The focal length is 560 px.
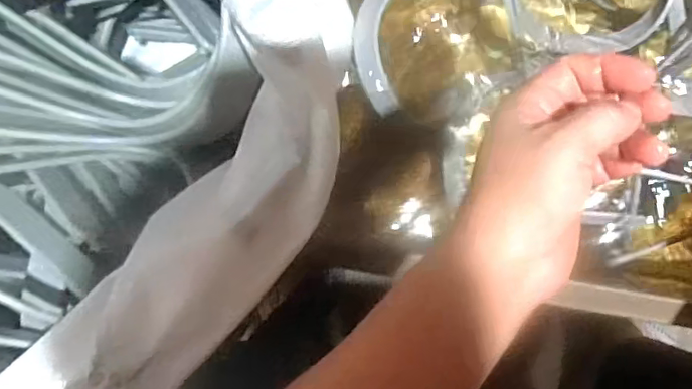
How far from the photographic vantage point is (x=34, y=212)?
40.1 centimetres

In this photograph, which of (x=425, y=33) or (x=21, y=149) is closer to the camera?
(x=21, y=149)

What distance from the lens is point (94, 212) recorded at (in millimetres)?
410

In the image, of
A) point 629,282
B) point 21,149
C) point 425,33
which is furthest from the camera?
point 425,33

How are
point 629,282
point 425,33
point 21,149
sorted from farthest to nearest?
1. point 425,33
2. point 629,282
3. point 21,149

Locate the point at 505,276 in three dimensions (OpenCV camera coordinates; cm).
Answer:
(6.4, 3.2, 21.7)

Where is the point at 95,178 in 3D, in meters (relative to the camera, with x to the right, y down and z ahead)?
(-0.163, -0.013, 0.427)

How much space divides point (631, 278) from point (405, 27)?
366 mm

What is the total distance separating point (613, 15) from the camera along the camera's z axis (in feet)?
1.888

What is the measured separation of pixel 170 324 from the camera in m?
0.301

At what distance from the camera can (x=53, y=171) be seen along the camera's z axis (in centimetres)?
41.3

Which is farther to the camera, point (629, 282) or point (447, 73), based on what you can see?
point (447, 73)

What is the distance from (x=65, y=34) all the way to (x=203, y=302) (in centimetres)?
22.5

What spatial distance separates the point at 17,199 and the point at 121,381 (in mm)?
155

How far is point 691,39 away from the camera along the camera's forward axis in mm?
485

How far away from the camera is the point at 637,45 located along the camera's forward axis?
50.0 cm

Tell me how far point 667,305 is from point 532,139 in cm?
28.9

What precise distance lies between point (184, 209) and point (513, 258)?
0.178 metres

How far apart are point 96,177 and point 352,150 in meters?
0.204

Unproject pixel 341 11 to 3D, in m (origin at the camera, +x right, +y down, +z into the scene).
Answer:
(0.000, -0.114, 0.350)

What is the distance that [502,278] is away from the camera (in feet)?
0.715

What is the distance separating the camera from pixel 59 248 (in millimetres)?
398
